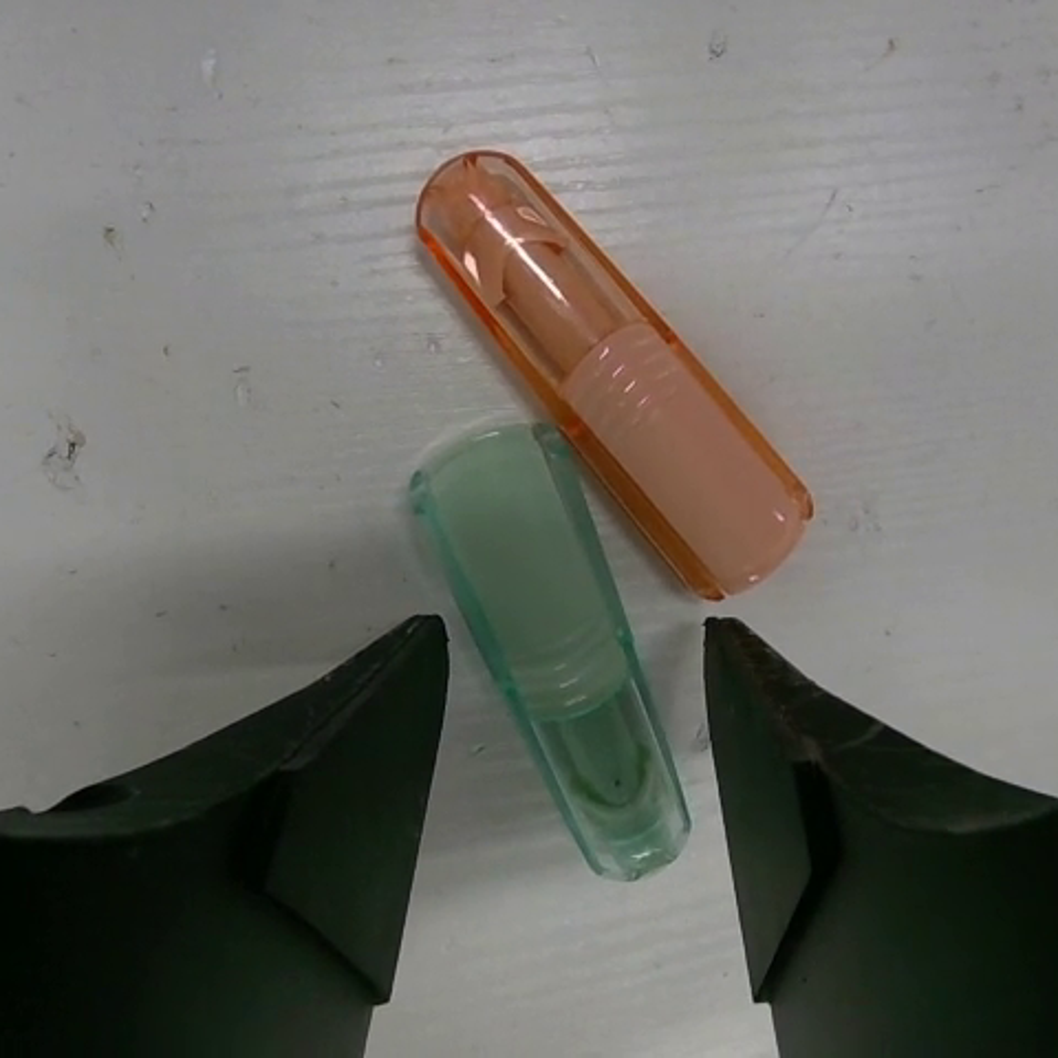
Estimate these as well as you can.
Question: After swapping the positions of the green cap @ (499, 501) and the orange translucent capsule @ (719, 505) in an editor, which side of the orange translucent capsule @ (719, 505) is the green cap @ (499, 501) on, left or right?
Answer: Right.

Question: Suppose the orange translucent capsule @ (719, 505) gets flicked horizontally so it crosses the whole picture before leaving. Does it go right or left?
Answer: Left.

